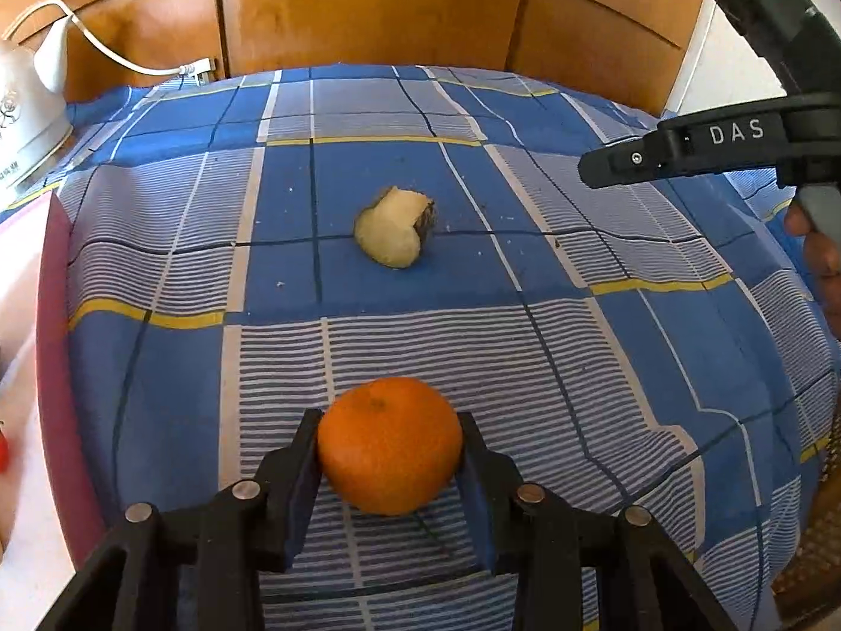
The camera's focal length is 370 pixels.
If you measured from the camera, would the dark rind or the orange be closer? the orange
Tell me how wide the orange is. 1.5 in
